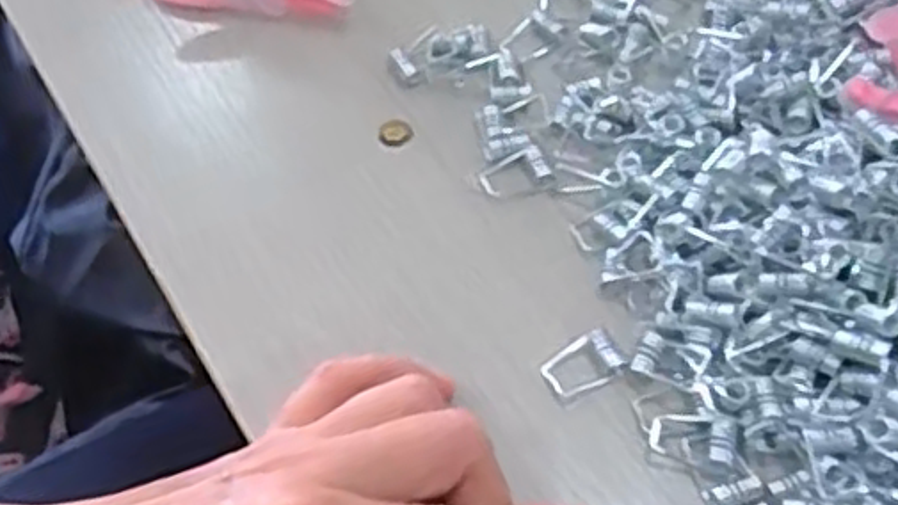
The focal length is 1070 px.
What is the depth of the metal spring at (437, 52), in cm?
38.5
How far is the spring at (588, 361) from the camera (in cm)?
31.7
